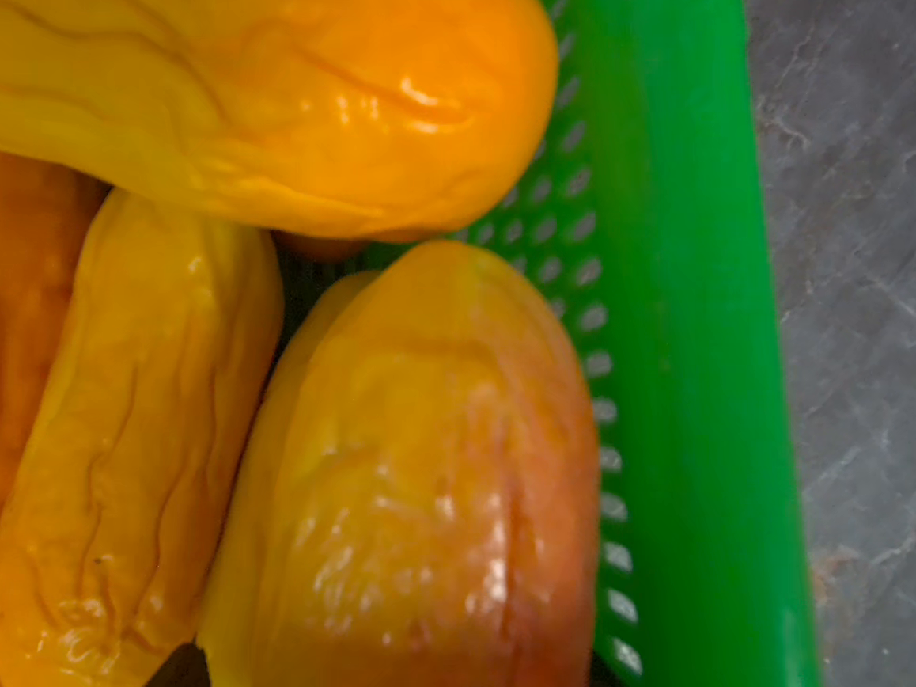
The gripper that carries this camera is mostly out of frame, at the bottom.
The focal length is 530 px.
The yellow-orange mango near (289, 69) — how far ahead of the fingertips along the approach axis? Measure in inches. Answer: 0.7
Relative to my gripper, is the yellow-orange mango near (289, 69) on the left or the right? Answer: left
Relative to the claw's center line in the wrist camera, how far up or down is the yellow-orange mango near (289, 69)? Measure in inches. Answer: 3.5 up
